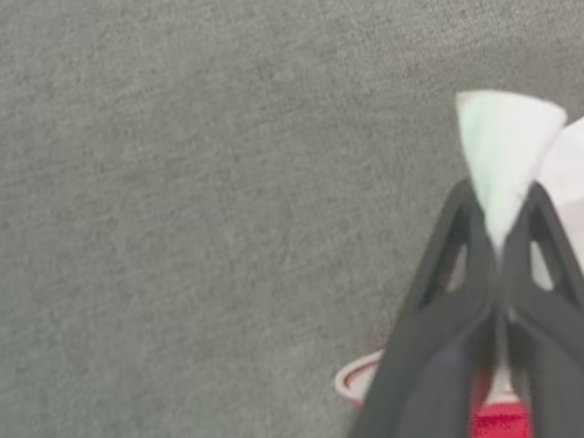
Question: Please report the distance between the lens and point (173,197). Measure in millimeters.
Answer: About 228 mm

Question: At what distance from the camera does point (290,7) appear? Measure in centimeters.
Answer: About 23.2 cm

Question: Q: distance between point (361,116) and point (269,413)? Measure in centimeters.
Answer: About 8.9 cm

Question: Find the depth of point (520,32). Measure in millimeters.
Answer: About 220 mm

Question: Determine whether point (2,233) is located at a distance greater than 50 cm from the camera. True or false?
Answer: False

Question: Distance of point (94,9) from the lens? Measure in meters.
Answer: About 0.240 m

